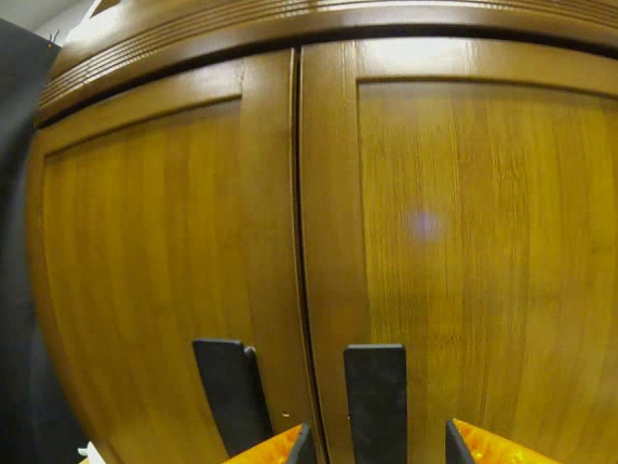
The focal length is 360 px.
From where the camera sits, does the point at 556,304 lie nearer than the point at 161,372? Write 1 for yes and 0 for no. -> 1
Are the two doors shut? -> Yes, both doors are shut.
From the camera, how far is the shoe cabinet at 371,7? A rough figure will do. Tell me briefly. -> 17 cm, roughly.
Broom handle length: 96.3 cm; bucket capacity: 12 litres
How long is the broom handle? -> 96.3 cm
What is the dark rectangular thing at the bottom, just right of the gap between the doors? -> It is a black door handle.
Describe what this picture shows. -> A close view of a two-door wooden cabinet with black handles, with orange gripper fingers reaching in from the bottom edge.
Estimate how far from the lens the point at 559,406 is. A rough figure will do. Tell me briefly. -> Looks like 15 cm.
